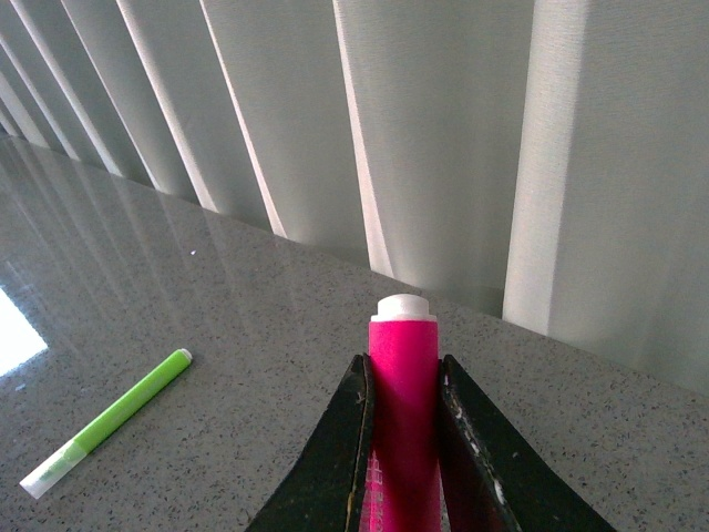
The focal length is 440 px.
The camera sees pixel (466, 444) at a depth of 7.0 cm.
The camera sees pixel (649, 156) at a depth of 24.6 cm.
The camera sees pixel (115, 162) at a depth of 82.4 cm.
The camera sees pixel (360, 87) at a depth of 32.0 cm.
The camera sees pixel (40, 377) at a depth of 40.5 cm.
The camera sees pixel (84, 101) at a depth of 73.4 cm.
